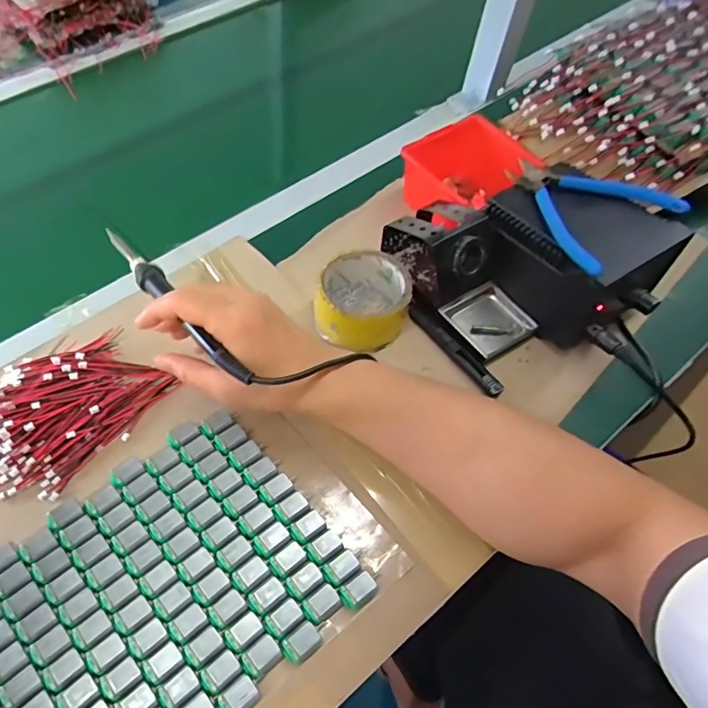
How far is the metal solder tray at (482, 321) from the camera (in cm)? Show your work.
Opposite edges: (465, 294), (515, 346)
True span ≈ 7.0 cm
Apparent span = sqrt((515 - 465)^2 + (346 - 294)^2) = 72 px
Focal length ≈ 490 px
Distance = focal length * true span / apparent span = 490 * 7.0 / 72 = 47.6 cm
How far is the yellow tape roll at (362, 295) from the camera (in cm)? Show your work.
Opposite edges: (362, 250), (362, 352)
True span ≈ 9.6 cm
Apparent span = 352 - 250 = 102 px
Distance = focal length * true span / apparent span = 490 * 9.6 / 102 = 46.1 cm
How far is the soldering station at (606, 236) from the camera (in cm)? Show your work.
Opposite edges: (498, 227), (688, 227)
True span ≈ 17.6 cm
Apparent span = 688 - 498 = 190 px
Distance = focal length * true span / apparent span = 490 * 17.6 / 190 = 45.4 cm
